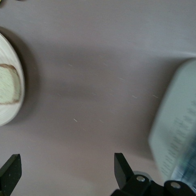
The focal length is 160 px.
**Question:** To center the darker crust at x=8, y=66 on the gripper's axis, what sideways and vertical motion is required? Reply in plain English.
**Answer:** To face the darker crust at x=8, y=66 head-on, the hand should translate 0.168 m to the left and 0.115 m up.

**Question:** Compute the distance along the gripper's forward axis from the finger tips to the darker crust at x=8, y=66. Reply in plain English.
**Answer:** The fingertips would draw even with the darker crust at x=8, y=66 after a forward move of 0.265 m.

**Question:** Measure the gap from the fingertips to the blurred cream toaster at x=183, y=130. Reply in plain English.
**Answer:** The gap from the gripper tips to the blurred cream toaster at x=183, y=130 is around 0.195 m.

